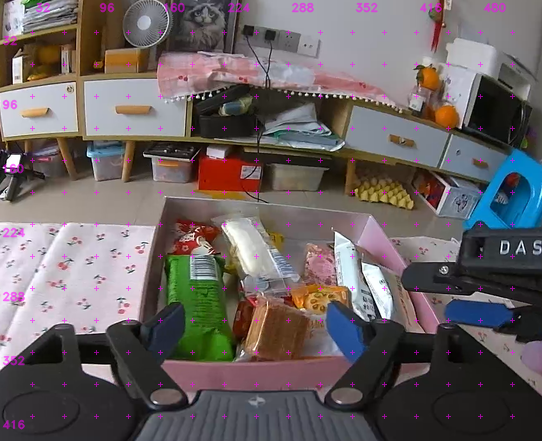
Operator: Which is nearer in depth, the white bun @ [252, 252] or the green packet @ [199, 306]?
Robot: the green packet
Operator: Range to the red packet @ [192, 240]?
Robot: 11.0 inches
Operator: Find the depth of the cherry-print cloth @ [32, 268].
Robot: 9.6 inches
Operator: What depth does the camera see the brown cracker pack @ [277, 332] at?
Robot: 7.5 inches
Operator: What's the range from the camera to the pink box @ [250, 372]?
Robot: 7.0 inches
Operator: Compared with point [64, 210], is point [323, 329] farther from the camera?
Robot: no
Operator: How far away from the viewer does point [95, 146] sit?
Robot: 38.0 inches
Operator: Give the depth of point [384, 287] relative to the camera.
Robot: 9.6 inches
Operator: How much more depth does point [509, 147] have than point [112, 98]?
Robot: 11.3 inches
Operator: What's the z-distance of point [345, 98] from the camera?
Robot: 38.9 inches
